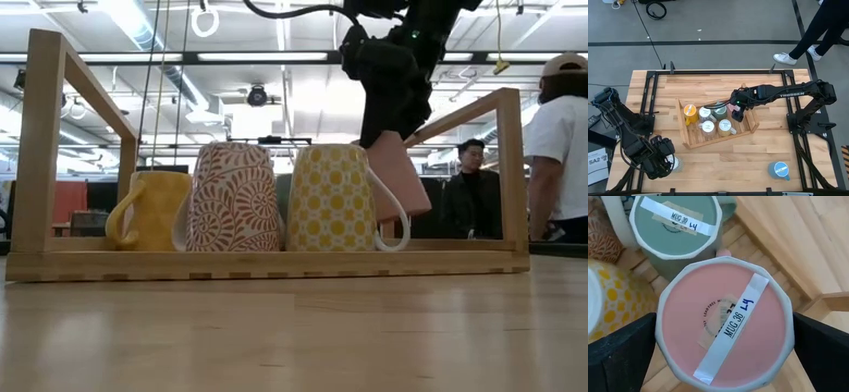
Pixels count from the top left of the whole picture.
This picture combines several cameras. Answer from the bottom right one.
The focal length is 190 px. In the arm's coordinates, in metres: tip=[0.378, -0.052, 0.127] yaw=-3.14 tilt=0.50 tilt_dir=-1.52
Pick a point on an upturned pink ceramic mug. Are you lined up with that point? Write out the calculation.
Upturned pink ceramic mug: pixel (725, 323)
Where the gripper would land: (725, 319)
Offset right in the image ≈ 0.000 m
Offset up in the image ≈ -0.002 m
Image right, in the arm's axes = (cos(yaw), sin(yaw)) = (cos(-3.14), sin(-3.14)) = (-1.000, -0.002)
Image up, in the arm's axes = (-sin(yaw), cos(yaw)) = (0.002, -1.000)
Move = offset right * image right + offset up * image up = 0.000 * (-1.000, -0.002) + (-0.002) * (0.002, -1.000) = (0.000, 0.002) m
New position = tip + move = (0.378, -0.052) + (0.000, 0.002) = (0.378, -0.050) m
Distance to move = sqrt(0.000^2 + 0.002^2) = 0.002 m
Lined up (within 0.02 m)? 0.002 < 0.02, so yes
